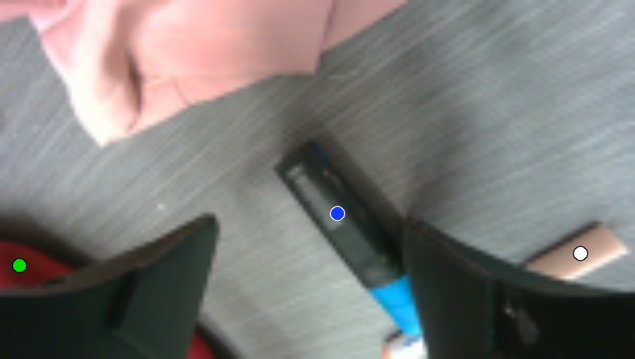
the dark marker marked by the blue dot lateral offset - Right by 0.013 metres.
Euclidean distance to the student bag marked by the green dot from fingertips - 0.189 metres.
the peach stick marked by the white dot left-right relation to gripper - Right.
